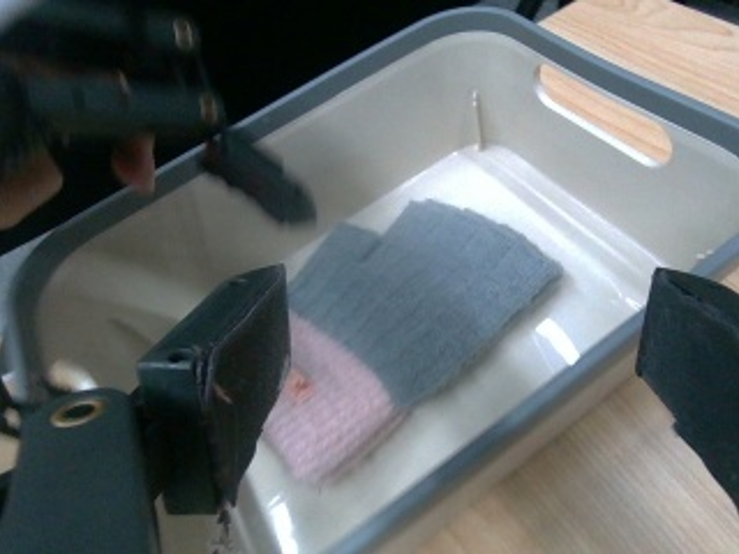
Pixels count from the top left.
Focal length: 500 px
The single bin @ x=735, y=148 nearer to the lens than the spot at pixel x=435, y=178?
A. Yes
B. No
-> A
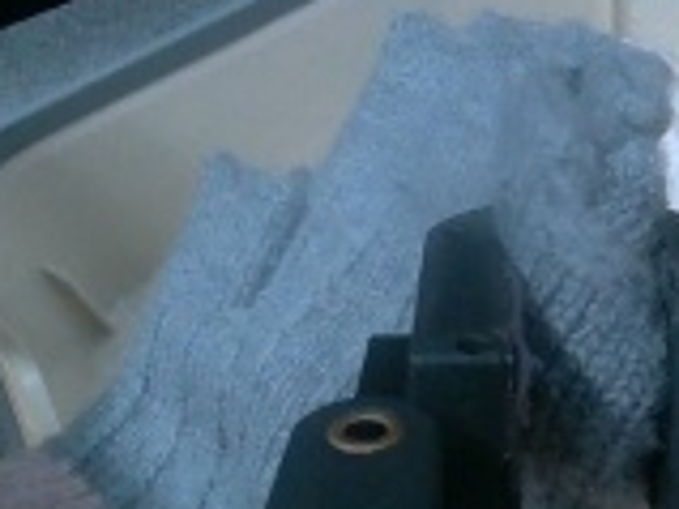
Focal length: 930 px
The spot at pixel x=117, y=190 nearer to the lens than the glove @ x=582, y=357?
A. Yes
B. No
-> B
